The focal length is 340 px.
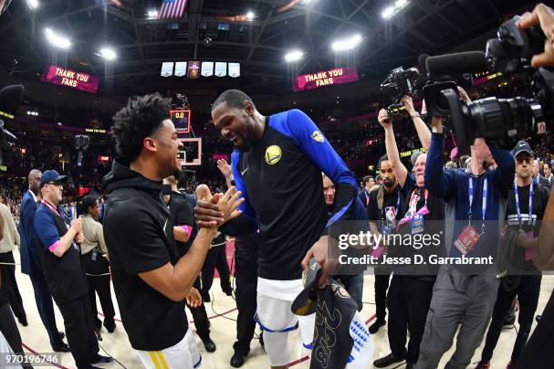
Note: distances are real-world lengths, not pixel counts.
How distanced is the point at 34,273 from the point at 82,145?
2539 mm

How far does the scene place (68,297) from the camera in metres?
3.18

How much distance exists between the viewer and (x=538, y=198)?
10.2ft

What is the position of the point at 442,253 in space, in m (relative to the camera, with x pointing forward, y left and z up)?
(2.73, -1.32, -0.55)

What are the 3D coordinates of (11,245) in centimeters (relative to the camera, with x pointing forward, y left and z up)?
(482, 374, -86)

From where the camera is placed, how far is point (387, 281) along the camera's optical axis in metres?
3.99

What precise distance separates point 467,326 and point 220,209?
2.03m

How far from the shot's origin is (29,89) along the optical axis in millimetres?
23039

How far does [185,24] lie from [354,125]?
1474cm

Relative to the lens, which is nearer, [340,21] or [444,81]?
[444,81]

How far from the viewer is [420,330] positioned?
287 centimetres

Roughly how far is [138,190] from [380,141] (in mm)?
23640

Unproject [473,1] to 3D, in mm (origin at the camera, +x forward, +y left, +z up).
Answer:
(13611, -7808, 7282)

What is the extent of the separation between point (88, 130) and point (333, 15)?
64.0 ft

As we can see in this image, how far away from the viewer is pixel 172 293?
1501 millimetres

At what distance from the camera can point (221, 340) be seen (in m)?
4.03

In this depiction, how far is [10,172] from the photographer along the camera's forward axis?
76.3ft

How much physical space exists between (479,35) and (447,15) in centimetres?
220

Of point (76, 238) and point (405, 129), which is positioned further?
point (405, 129)

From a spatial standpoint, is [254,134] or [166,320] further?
[254,134]

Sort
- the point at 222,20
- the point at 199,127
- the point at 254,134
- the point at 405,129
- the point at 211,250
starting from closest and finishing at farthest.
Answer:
the point at 254,134, the point at 211,250, the point at 222,20, the point at 405,129, the point at 199,127

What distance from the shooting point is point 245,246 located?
3792 millimetres

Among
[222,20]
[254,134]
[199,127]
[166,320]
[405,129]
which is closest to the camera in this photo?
[166,320]
